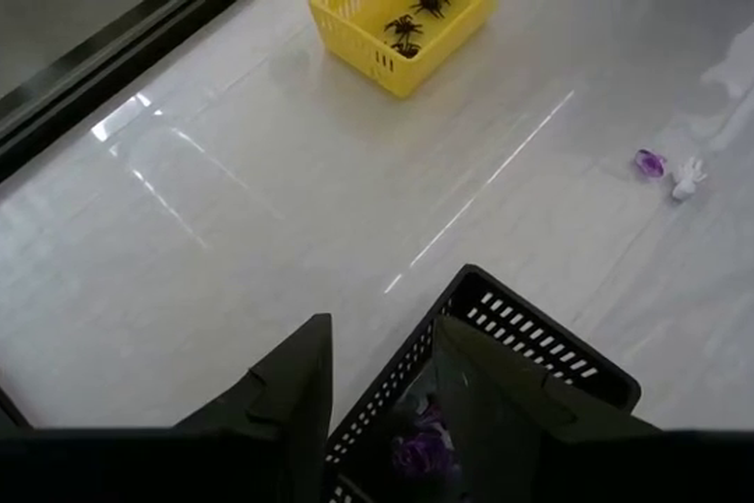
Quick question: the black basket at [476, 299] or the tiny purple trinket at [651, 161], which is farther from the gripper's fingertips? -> tiny purple trinket
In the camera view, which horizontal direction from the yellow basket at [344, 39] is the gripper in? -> right
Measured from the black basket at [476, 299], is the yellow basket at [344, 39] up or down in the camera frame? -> up
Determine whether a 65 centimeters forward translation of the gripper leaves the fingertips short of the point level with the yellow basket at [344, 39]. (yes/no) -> no
